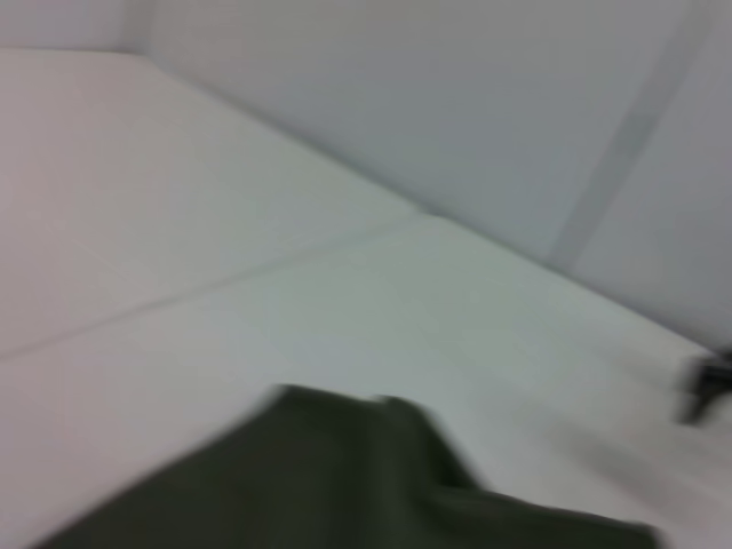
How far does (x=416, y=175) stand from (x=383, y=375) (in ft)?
1.393

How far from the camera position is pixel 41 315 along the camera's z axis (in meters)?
0.476

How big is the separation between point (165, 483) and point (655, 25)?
658 mm

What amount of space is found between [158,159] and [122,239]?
215 millimetres

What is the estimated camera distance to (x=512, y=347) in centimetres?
65.0

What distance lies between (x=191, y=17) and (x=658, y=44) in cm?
63.8

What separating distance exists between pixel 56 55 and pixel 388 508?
2.930ft

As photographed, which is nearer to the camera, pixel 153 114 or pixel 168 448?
pixel 168 448

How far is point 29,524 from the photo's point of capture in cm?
33.0

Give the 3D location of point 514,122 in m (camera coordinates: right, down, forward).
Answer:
(0.184, -0.184, 0.826)

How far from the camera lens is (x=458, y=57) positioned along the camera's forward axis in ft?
2.754

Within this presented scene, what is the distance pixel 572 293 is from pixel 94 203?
530 mm

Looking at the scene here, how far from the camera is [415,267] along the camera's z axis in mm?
748

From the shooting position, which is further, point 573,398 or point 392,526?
point 573,398

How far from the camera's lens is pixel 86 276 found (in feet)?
1.756

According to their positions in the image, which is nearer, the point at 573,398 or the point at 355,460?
the point at 355,460

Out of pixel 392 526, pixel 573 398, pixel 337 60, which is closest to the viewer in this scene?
pixel 392 526

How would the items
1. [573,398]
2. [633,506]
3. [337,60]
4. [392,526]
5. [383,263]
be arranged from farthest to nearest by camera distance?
[337,60] → [383,263] → [573,398] → [633,506] → [392,526]

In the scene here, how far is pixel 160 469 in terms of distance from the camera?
1.258ft

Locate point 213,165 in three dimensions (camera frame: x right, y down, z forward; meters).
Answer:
(-0.172, -0.135, 0.830)

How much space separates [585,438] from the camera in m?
0.548

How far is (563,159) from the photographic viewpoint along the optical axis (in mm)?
809

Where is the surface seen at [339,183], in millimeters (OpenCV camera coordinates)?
(-25, -126, 921)
